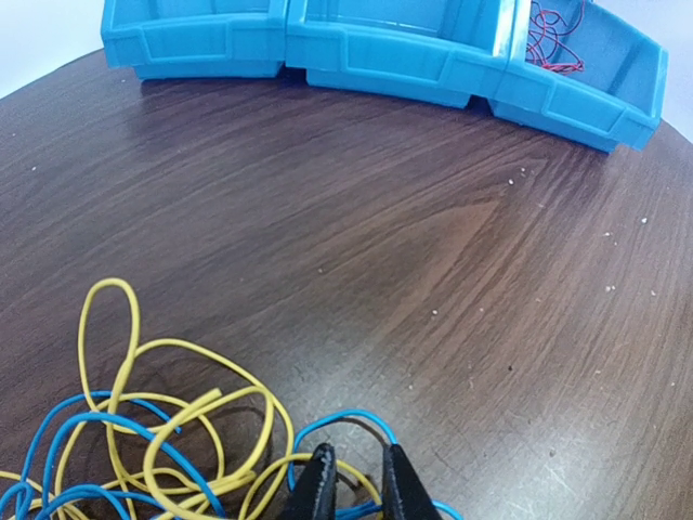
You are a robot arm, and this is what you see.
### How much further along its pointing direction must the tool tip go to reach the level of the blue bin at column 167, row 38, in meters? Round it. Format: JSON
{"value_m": 0.19}

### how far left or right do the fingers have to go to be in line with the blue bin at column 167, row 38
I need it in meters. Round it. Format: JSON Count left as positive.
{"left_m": 0.14}

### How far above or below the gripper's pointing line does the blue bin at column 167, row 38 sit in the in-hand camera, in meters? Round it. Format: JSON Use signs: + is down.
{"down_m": -0.16}

